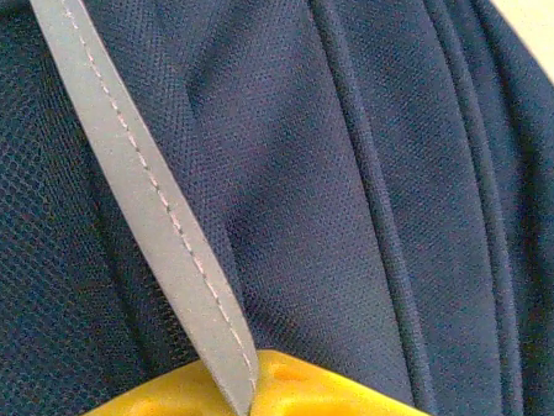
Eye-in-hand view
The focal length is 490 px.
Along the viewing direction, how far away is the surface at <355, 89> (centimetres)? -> 11.9
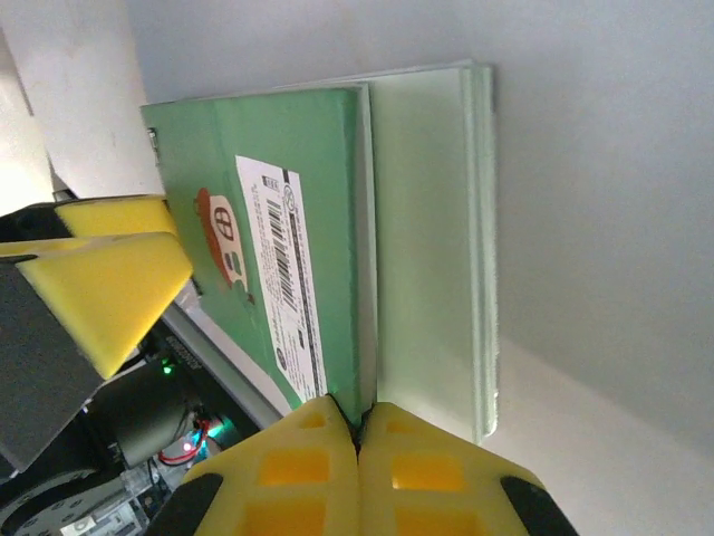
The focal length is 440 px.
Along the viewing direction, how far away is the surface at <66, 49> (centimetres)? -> 26.1
